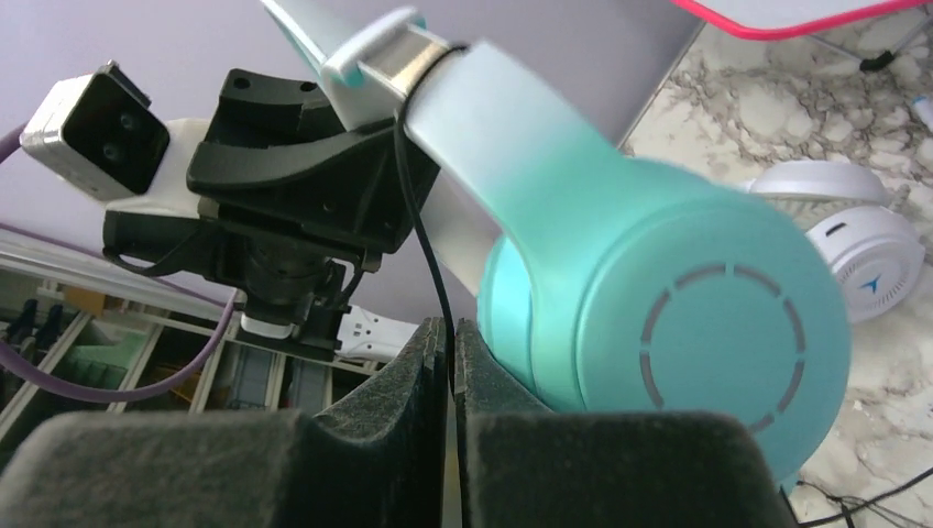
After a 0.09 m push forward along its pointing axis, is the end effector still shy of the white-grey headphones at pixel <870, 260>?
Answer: Yes
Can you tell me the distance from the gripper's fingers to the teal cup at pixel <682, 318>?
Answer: Roughly 74 mm
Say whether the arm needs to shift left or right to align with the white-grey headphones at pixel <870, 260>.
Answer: Right
